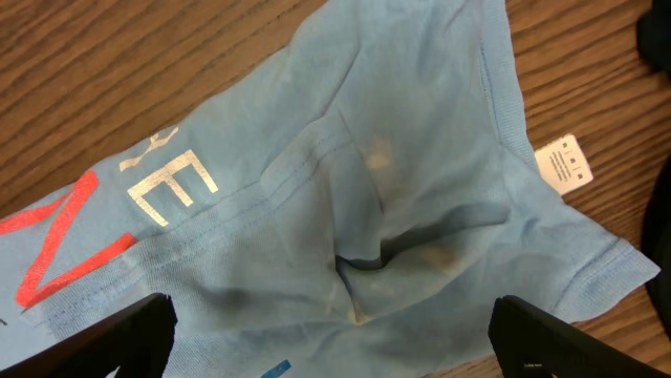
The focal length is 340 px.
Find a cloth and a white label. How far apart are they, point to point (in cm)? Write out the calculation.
Cloth: at (333, 214), depth ≈ 15.6 cm
White label: at (560, 156), depth ≈ 17.0 cm
Difference in the image plane ≈ 11.7 cm
Depth difference = 17.0 - 15.6 = 1.4 cm
Distance = √(difference in the image plane² + depth difference²) = √(11.7² + 1.4²) = 11.8 cm
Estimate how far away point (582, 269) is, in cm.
16.1
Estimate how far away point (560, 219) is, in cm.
16.4
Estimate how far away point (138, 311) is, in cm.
7.9
